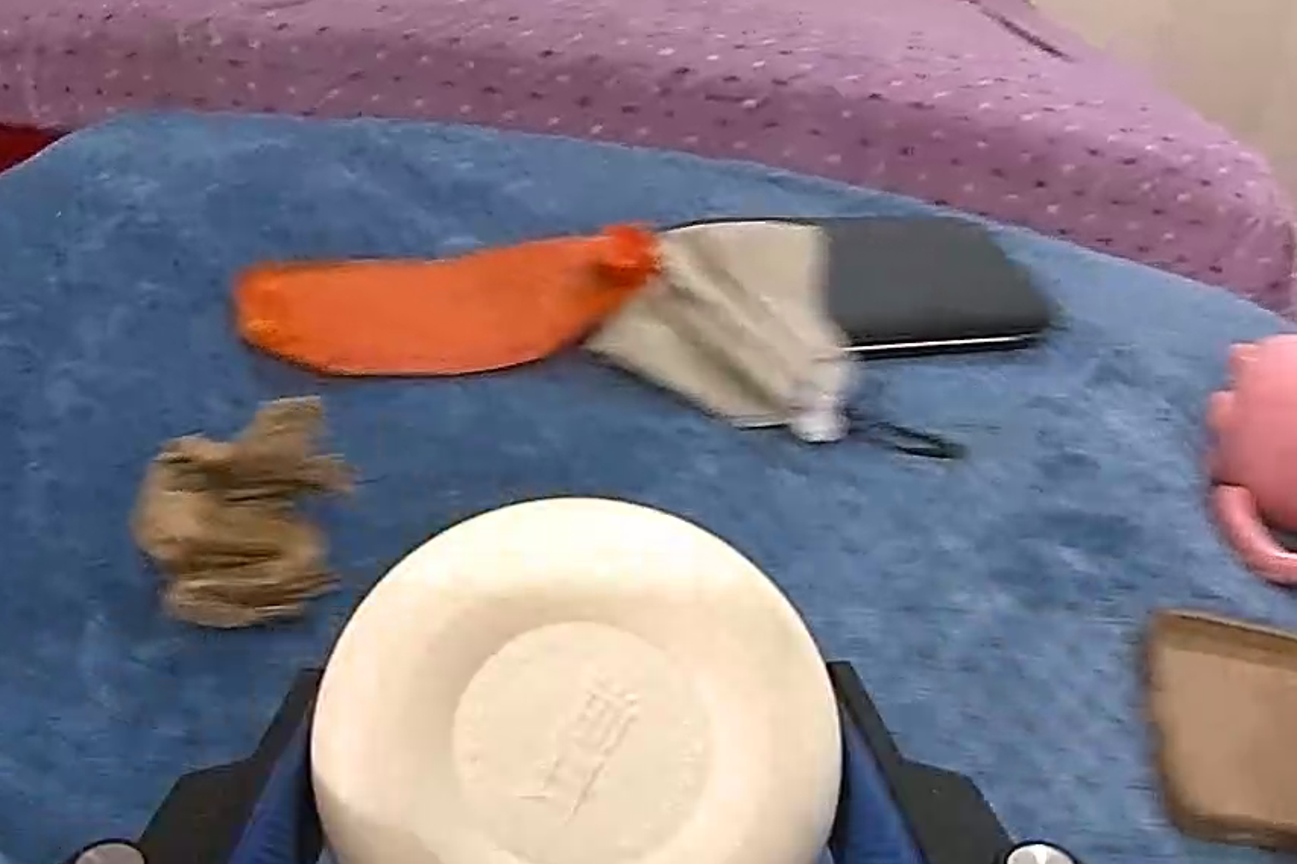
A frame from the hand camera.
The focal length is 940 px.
Suppose a person claims the orange pouch is farther from the lens than the round cream soap bar. Is that person right or wrong? right
By the rule that equal-sized things look smaller with distance, which of two equal-sized objects at these positions would seem largest, the orange pouch or the round cream soap bar? the round cream soap bar
To protect a centred gripper from the orange pouch, on which side should a bumper pad go, right or left? left
Cutting away the image from the bottom up, is the orange pouch gone before the round cream soap bar? no
In which direction, left or right, would the crumpled brown paper seen at (236, 520) travel across the frame if it were brought toward the middle? right
